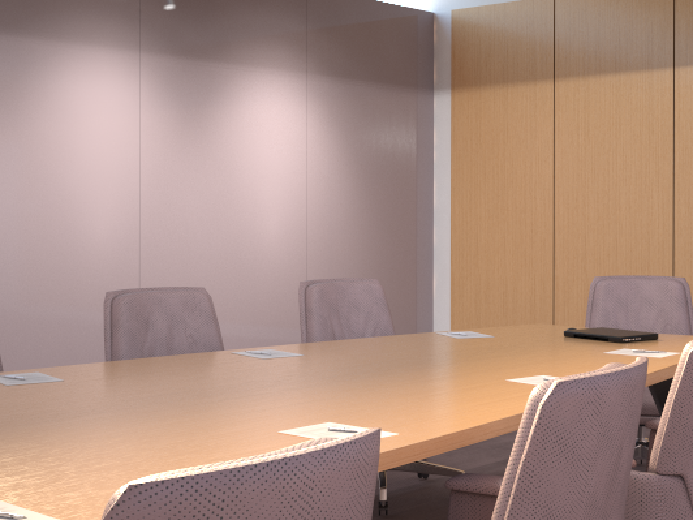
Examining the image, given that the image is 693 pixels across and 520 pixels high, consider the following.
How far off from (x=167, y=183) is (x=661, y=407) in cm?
450

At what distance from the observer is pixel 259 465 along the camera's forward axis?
1427 millimetres

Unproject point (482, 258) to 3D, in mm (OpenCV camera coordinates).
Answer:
(1164, -11, 9822)

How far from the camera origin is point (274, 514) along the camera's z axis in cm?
146

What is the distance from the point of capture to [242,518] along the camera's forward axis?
142cm

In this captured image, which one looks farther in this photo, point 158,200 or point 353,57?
point 353,57

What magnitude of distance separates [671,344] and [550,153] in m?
5.05

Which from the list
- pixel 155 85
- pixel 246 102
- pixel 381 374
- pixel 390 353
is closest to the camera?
pixel 381 374

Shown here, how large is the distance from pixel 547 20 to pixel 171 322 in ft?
18.2

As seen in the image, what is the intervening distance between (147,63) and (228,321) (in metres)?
1.94

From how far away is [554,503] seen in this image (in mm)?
2154

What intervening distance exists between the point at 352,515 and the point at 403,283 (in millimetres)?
8336

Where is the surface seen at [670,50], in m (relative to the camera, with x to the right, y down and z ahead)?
(2.44, -1.59, 8.52)

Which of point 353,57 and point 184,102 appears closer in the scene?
point 184,102

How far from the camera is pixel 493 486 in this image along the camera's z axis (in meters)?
2.72

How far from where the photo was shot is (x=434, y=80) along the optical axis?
1014cm

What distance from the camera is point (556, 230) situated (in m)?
9.28

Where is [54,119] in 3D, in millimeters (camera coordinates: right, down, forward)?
(-1837, -891, 7468)

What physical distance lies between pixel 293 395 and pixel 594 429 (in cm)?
124

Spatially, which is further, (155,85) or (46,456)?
(155,85)

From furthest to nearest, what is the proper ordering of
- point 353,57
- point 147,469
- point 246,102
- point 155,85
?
point 353,57, point 246,102, point 155,85, point 147,469

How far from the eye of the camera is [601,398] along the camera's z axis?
7.14ft

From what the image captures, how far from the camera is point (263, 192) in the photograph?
874 centimetres
